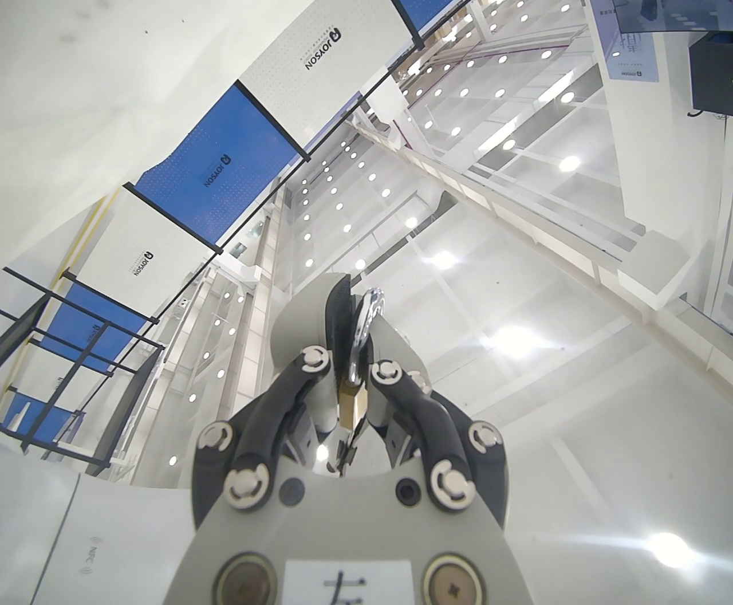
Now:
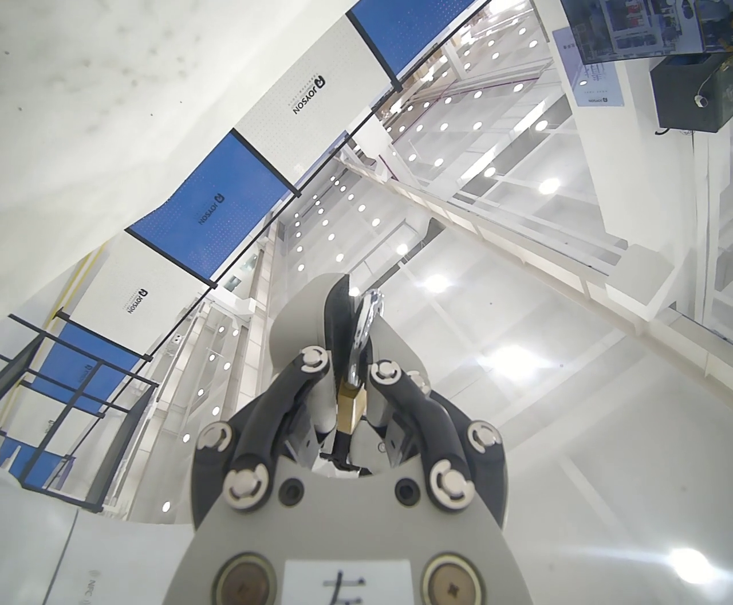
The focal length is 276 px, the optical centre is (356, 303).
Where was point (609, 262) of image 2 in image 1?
[623, 248]
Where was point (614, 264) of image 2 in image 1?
[629, 250]
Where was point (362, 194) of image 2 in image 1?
[374, 162]
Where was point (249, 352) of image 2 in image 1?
[254, 319]
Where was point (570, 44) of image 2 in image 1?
[608, 10]
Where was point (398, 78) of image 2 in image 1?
[420, 34]
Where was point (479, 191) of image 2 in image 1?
[496, 165]
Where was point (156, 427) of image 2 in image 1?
[163, 386]
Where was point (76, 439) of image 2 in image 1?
[85, 395]
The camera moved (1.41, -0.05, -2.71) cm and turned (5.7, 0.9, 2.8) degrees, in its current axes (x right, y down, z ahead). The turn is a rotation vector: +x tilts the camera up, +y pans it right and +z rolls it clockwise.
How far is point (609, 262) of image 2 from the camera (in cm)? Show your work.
In image 1: (623, 248)
Lens distortion: too large to triangulate
Depth ≈ 419.9 cm
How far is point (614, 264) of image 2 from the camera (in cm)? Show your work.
In image 1: (629, 250)
Lens distortion: too large to triangulate
Depth ≈ 413.4 cm
